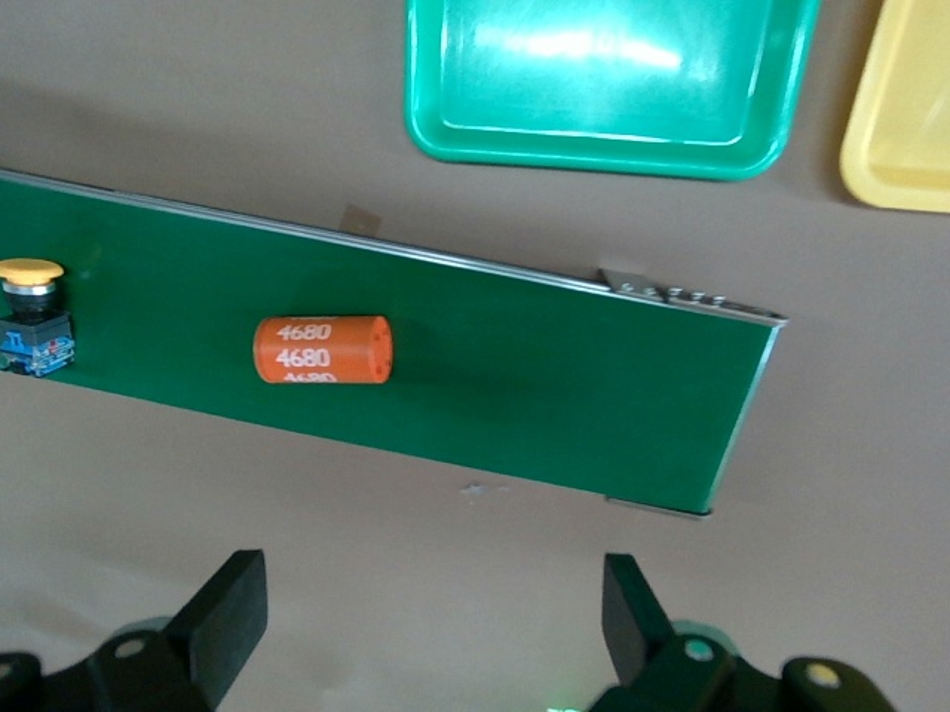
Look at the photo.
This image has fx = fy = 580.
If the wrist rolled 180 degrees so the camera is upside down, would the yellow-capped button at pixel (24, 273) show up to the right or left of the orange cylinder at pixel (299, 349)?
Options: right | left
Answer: right
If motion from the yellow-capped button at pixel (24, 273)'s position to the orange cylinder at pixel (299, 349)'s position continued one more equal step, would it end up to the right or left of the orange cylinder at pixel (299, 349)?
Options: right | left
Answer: right
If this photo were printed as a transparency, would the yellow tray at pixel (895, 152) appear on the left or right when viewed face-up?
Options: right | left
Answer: right
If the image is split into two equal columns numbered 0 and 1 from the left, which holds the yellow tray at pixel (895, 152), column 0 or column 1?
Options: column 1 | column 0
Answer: column 1
